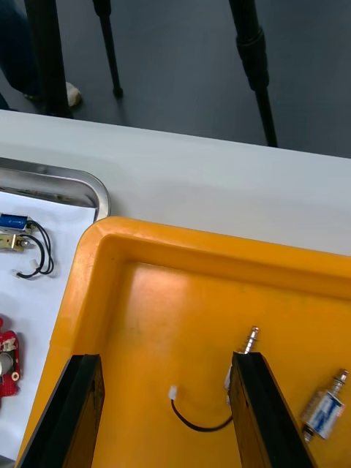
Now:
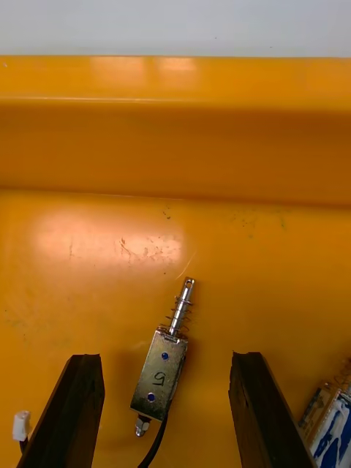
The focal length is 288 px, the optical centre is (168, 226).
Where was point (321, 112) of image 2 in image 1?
[326, 274]
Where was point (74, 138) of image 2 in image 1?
[221, 262]
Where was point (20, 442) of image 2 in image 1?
[171, 400]
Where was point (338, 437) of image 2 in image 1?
[325, 412]
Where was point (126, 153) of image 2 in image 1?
[239, 268]
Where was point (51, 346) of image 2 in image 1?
[177, 355]
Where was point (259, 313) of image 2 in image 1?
[288, 348]
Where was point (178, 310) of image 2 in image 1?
[249, 343]
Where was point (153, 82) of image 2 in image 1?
[265, 253]
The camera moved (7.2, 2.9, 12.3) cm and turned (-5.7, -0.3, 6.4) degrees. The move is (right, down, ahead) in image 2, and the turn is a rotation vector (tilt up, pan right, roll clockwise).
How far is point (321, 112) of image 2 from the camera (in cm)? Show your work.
Match in image 1: (326, 274)
Lens distortion: small
With the camera's turn undone = (326, 274) rotated by (5.7, 0.3, -6.4) degrees = (329, 227)
Disparity in y = 227 − 112 = 115 px
Pixels from centre = 227 − 226 = 1 px
Depth = (focal length × move down − pixels from centre × move ahead) / disparity = (288 × 2.9 − 1 × 12.3) / 115 = (835.2 − 12.3) / 115 = 822.9 / 115 = 7.2 cm
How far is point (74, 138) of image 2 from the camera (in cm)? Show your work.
Match in image 1: (221, 262)
Lens distortion: small
With the camera's turn undone = (221, 262) rotated by (5.7, 0.3, -6.4) degrees = (224, 227)
Disparity in x = 224 − 74 = 150 px
Pixels from centre = 224 − 168 = 56 px
Depth = (focal length × move right − pixels from centre × move ahead) / disparity = (288 × 7.2 − 56 × 12.3) / 150 = (2073.6 − 688.8) / 150 = 1384.8 / 150 = 9.2 cm
